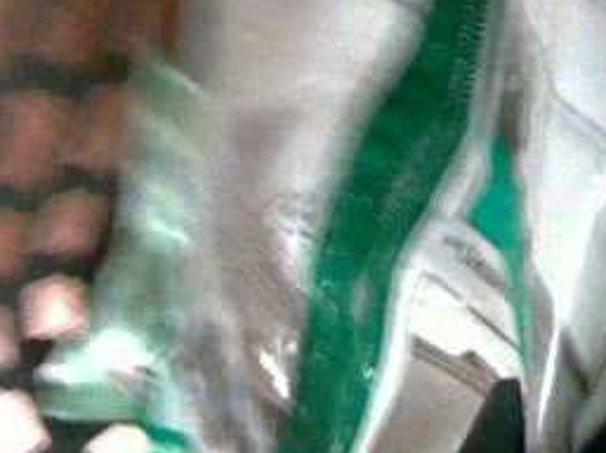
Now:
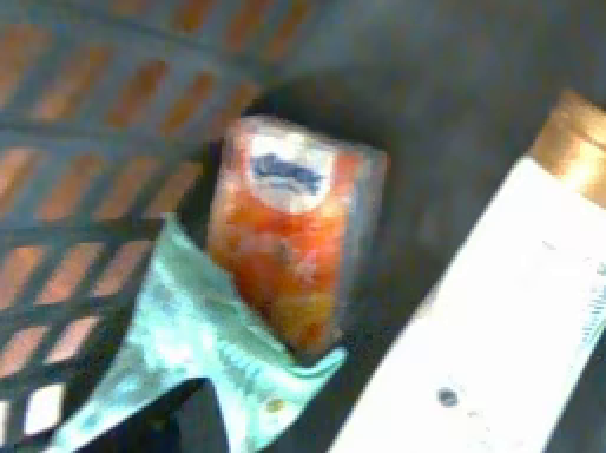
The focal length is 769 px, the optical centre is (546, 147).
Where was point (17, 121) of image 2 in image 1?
out of view
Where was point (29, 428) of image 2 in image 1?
[40, 332]
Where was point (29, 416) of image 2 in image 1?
[36, 318]
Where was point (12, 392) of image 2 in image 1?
[3, 293]
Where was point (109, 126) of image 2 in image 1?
out of view
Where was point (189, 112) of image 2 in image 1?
out of view
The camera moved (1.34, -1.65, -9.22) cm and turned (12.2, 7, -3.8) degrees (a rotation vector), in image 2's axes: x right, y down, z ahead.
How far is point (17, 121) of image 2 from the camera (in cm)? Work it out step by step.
In image 1: out of view, so can't triangulate
Estimated depth ≈ 19.7 cm
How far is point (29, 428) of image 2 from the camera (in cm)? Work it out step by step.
In image 1: (40, 332)
Lens distortion: too large to triangulate
Estimated depth ≈ 27.6 cm
